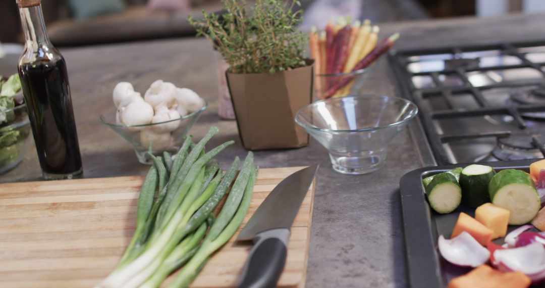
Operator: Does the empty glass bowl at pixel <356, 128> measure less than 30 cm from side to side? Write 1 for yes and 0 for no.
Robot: 1
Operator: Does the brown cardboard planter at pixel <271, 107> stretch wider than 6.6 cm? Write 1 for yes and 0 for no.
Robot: 1
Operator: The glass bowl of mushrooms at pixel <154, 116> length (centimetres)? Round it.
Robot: ~13 cm.
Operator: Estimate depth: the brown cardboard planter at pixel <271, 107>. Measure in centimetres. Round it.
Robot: ~110 cm.
